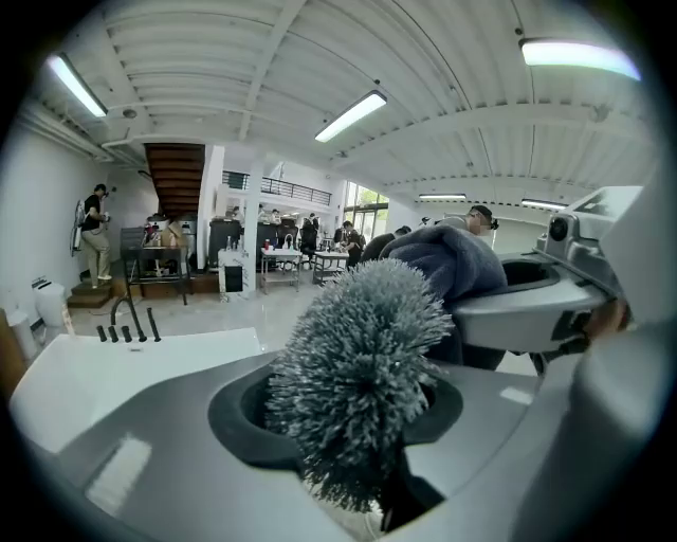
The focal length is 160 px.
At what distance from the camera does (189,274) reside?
2.17m

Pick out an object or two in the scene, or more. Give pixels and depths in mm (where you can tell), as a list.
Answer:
- cloth (453, 259)
- grey bristles (358, 366): 86 mm

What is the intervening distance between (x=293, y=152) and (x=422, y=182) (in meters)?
3.08

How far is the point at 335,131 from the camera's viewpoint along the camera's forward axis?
1.68 metres

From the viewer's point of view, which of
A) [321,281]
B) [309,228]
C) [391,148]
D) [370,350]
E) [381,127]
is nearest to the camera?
[370,350]

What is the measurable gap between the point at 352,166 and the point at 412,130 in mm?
1943

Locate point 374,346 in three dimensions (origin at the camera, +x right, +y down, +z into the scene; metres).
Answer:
(0.021, 0.046, 0.087)

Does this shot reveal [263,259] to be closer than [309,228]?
Yes

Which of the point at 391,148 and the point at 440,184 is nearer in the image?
the point at 391,148

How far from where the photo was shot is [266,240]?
294.3 centimetres

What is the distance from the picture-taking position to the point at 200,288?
2294mm

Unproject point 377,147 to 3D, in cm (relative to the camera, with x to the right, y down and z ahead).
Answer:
(61.6, -194.8, 215.5)

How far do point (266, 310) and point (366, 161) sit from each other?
348.5 cm

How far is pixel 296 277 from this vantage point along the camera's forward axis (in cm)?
338.1

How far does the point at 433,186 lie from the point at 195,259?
18.042ft

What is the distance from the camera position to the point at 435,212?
485.7 centimetres

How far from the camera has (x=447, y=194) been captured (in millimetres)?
3206

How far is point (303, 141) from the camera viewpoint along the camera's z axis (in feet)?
7.97
